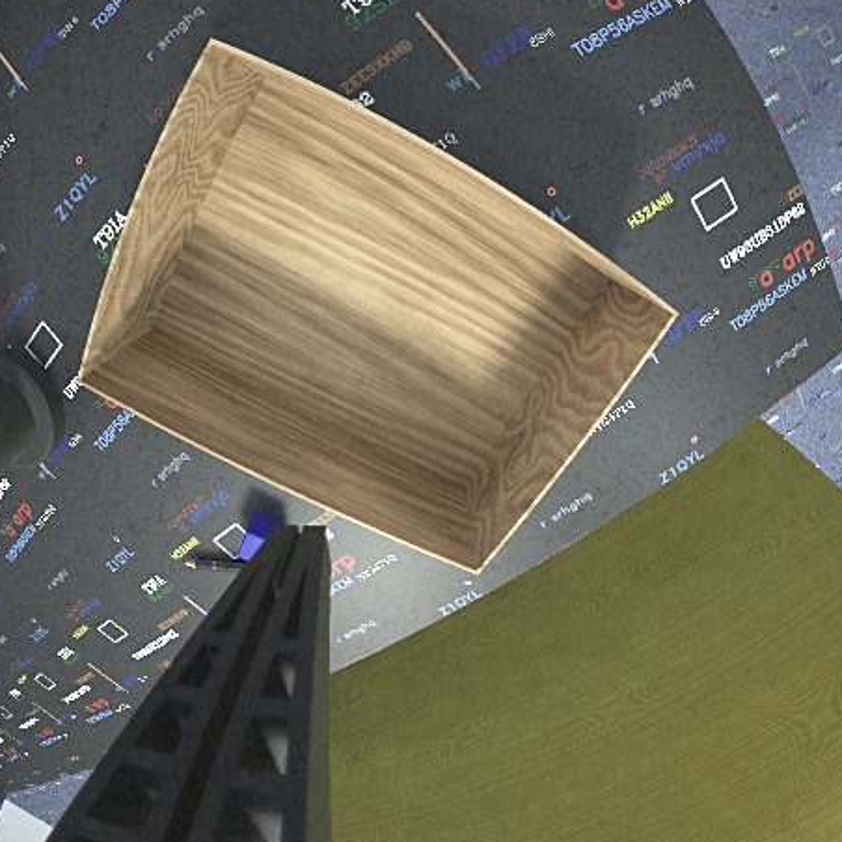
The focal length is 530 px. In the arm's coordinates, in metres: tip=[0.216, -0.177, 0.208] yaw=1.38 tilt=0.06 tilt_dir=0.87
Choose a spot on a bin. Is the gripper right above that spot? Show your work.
Bin: pixel (358, 313)
Going straight down, the gripper lands at: (375, 285)
Error right in the picture ≈ -0.010 m
Error up in the picture ≈ -0.017 m
Picture right, in the arm's axes = (cos(yaw), sin(yaw)) = (cos(1.38), sin(1.38)) = (0.190, 0.982)
Picture up, in the arm's axes = (-sin(yaw), cos(yaw)) = (-0.982, 0.190)
Move = error right × picture right + error up × picture up = -0.010 × (0.190, 0.982) + (-0.017) × (-0.982, 0.190) = (0.015, -0.013) m
New position = tip + move = (0.216, -0.177) + (0.015, -0.013) = (0.231, -0.190) m
Distance to move = √(0.015² + (-0.013)²) = 0.01985 m
Lined up (within 0.02 m)? 0.01985 < 0.02, so yes
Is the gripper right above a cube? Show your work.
Cube: pixel (256, 533)
Going straight down, the gripper lands at: (375, 285)
Error right in the picture ≈ -0.089 m
Error up in the picture ≈ -0.159 m
Picture right, in the arm's axes = (cos(yaw), sin(yaw)) = (cos(1.38), sin(1.38)) = (0.190, 0.982)
Picture up, in the arm's axes = (-sin(yaw), cos(yaw)) = (-0.982, 0.190)
Move = error right × picture right + error up × picture up = -0.089 × (0.190, 0.982) + (-0.159) × (-0.982, 0.190) = (0.139, -0.118) m
New position = tip + move = (0.216, -0.177) + (0.139, -0.118) = (0.355, -0.295) m
Distance to move = √(0.139² + (-0.118)²) = 0.182 m
Lined up (within 0.02 m)? 0.182 ≥ 0.02, so no
